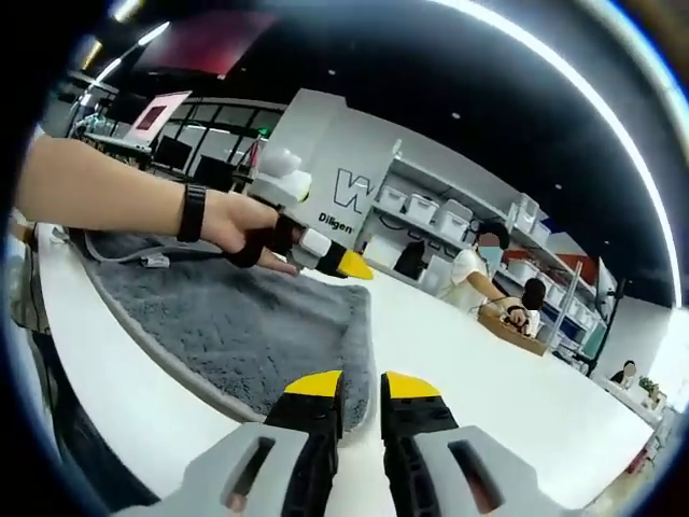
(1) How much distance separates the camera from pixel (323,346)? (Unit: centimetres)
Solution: 20.4 centimetres
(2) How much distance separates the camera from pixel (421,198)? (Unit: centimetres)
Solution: 214.7 centimetres
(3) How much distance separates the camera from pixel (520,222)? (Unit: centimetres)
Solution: 213.1 centimetres
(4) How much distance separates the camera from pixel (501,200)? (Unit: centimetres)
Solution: 270.5 centimetres
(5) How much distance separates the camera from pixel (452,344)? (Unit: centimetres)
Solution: 41.3 centimetres
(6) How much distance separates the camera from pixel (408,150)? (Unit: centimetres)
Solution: 271.1 centimetres
